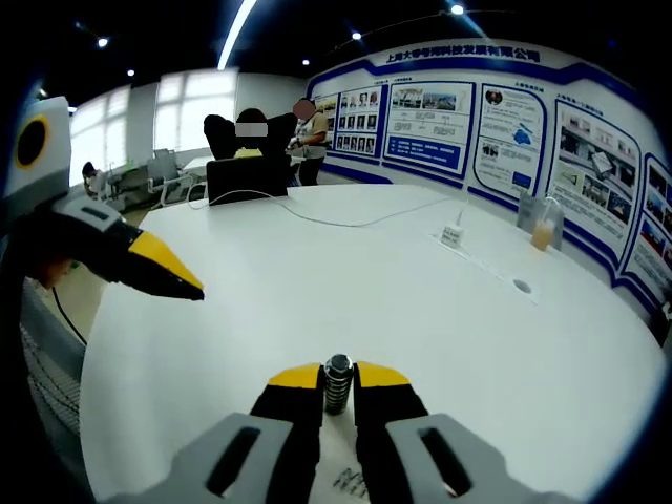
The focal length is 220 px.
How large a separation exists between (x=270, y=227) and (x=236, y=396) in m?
0.32

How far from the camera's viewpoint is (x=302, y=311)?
0.21 metres

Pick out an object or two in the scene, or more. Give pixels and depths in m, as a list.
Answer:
- spring [336, 386]: 0.103 m

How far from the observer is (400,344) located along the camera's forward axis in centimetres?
18.6

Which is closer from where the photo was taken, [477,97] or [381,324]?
[381,324]

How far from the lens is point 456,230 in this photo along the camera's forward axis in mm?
371

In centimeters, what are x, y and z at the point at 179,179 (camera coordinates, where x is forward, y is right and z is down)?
(144.3, -138.6, -69.6)

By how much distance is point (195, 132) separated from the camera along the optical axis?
3074mm

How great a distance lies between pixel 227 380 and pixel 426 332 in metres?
0.19

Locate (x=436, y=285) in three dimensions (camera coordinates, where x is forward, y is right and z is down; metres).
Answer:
(0.276, 0.130, 0.034)

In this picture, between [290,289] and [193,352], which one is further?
[290,289]

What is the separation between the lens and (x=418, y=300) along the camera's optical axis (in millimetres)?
245

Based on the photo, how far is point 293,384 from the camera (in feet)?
0.25

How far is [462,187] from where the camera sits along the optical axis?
6.213 feet

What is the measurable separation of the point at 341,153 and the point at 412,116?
4.958ft

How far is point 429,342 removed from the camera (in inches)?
7.41

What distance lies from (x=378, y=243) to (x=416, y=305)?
0.524ft

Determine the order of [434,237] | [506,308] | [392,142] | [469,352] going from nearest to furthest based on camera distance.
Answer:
1. [469,352]
2. [506,308]
3. [434,237]
4. [392,142]
